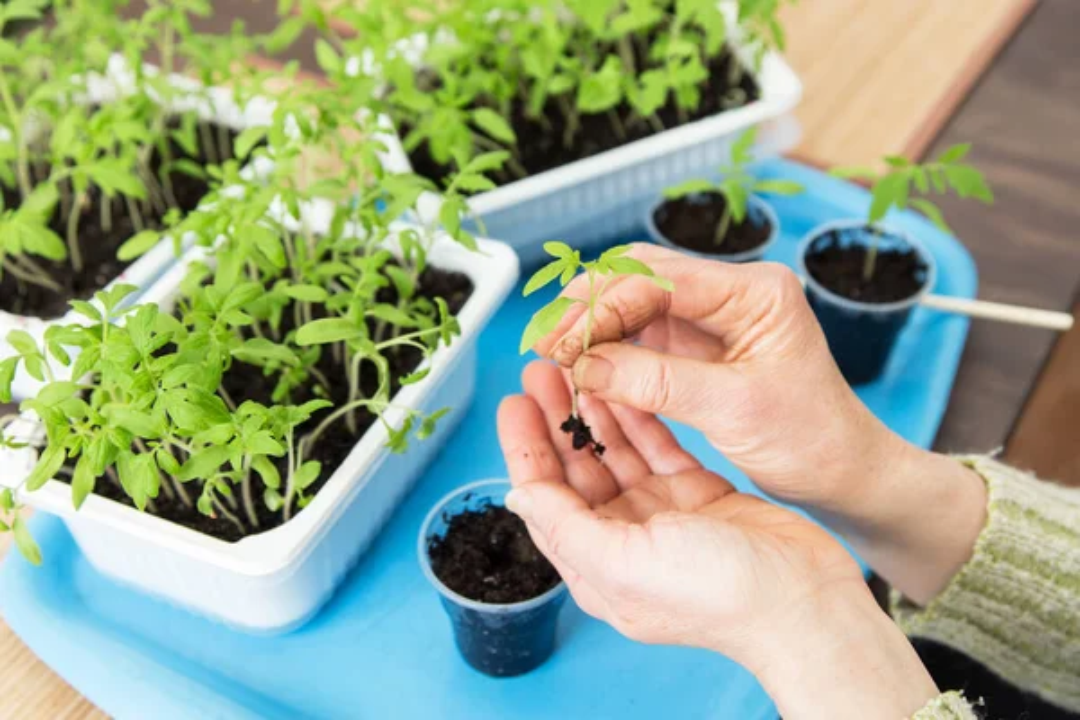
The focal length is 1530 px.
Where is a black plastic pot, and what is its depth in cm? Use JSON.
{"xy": [492, 621], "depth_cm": 62.8}
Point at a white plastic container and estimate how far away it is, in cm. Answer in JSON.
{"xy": [632, 173], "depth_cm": 81.4}
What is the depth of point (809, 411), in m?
0.624
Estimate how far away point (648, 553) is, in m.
0.574
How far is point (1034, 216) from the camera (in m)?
0.872
